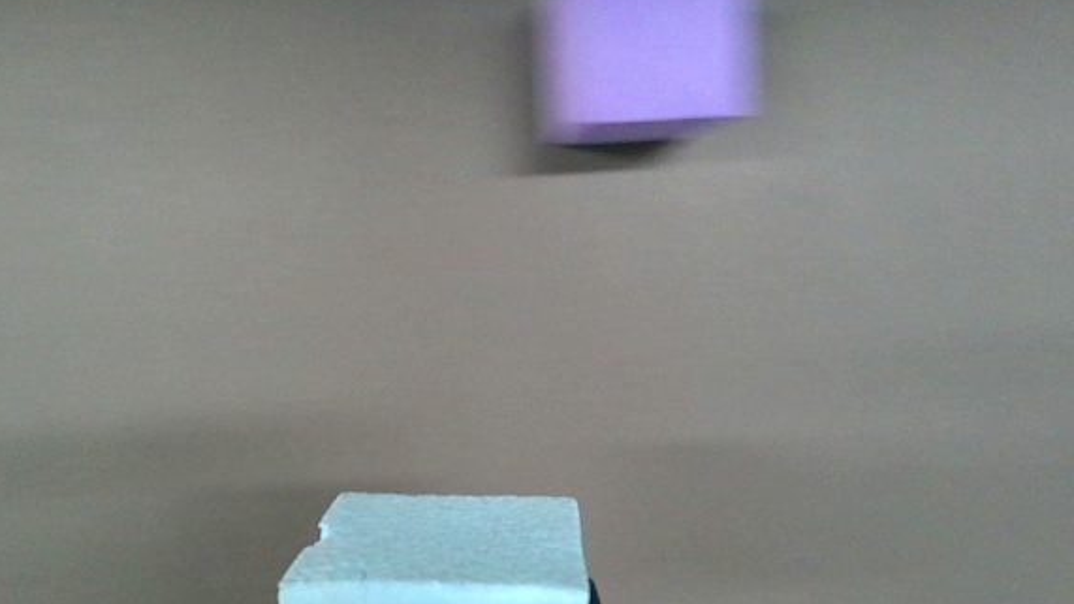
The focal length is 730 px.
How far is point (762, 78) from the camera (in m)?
0.321
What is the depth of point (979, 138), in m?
0.330
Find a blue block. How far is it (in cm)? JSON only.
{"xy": [437, 603], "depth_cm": 13.2}
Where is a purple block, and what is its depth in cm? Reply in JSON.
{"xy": [646, 42], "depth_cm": 26.1}
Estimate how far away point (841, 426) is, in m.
0.349
